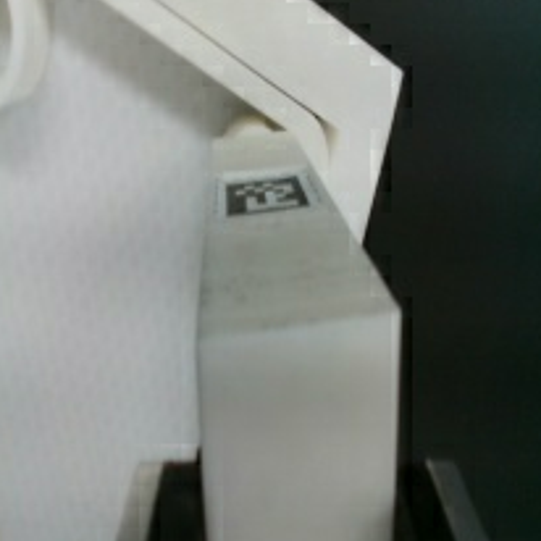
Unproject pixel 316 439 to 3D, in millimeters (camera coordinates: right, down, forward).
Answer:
(8, 16, 71)

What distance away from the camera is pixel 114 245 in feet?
0.606

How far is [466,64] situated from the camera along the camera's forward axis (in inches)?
7.75

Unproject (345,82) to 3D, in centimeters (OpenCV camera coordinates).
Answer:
(2.9, -4.2, 16.3)

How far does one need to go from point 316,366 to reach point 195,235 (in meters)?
0.130

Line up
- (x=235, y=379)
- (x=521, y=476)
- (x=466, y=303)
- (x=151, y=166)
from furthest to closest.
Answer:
1. (x=521, y=476)
2. (x=466, y=303)
3. (x=151, y=166)
4. (x=235, y=379)

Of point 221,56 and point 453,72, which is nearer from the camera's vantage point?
point 221,56

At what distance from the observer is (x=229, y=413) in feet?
0.223

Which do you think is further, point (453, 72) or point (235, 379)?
point (453, 72)

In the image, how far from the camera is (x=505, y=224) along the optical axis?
8.42 inches

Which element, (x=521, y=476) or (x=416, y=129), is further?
(x=521, y=476)

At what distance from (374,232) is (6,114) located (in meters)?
0.164

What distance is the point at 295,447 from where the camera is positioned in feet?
0.231

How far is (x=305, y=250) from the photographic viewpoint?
0.274 ft

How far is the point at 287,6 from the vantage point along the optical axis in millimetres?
155

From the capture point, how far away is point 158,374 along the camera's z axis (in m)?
0.198

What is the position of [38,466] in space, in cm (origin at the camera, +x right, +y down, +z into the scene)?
(-10.9, 5.2, 19.6)

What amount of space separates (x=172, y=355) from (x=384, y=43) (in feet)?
0.420

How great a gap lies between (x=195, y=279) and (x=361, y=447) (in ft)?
0.432

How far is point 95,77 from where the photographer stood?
0.172m

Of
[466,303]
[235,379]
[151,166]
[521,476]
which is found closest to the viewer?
[235,379]

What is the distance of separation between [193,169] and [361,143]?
0.240 ft
